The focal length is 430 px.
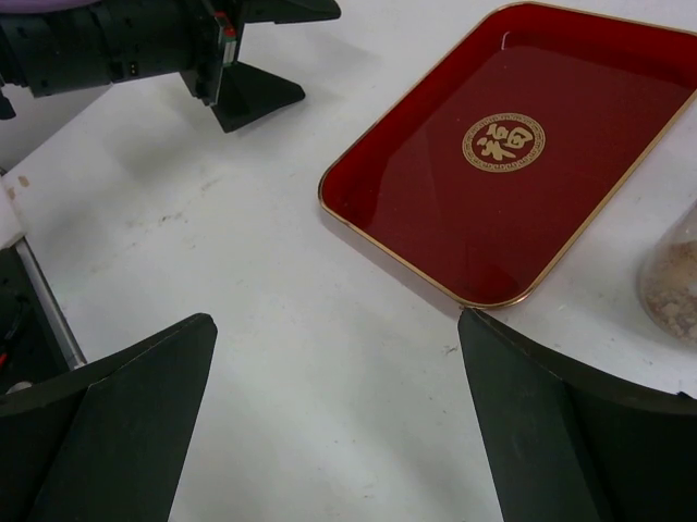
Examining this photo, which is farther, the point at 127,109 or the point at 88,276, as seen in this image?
the point at 127,109

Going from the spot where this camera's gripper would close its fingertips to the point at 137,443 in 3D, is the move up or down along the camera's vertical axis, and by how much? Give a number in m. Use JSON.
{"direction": "down", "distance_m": 0.021}

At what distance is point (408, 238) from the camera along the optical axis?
28.6 cm

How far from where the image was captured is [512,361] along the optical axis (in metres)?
0.100

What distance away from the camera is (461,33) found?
0.377 meters

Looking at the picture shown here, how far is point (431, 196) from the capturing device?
297 millimetres

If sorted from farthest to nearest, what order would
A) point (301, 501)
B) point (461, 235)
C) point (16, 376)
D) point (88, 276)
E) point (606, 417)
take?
point (88, 276) > point (16, 376) > point (461, 235) > point (301, 501) > point (606, 417)

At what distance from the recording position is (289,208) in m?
0.337

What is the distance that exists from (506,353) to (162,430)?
88mm

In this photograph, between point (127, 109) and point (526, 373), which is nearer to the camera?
point (526, 373)

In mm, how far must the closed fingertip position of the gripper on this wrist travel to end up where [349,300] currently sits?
131

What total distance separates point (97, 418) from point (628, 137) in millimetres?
315

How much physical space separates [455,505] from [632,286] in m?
0.147

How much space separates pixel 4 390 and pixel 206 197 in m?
0.212

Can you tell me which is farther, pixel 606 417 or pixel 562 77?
pixel 562 77

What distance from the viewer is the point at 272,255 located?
12.55 inches

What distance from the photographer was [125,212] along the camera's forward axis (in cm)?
40.2

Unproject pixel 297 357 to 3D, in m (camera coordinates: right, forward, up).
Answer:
(-0.033, 0.271, -0.058)

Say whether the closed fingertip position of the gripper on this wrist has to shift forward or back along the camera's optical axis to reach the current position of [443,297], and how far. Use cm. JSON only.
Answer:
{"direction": "forward", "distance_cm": 11.1}

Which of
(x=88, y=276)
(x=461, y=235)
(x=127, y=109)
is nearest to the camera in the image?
(x=461, y=235)

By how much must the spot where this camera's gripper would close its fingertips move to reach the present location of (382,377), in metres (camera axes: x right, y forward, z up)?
(0.024, 0.098, -0.046)

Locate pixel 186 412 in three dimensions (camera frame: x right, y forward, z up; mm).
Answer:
(-47, 123, -43)

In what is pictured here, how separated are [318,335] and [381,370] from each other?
4.8 cm

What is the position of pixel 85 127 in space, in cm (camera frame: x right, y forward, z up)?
(-31.9, 51.1, 16.5)

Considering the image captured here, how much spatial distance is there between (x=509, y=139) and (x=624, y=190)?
0.082 metres

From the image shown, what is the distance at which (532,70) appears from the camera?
1.069 ft

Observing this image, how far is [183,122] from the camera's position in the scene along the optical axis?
0.447 m
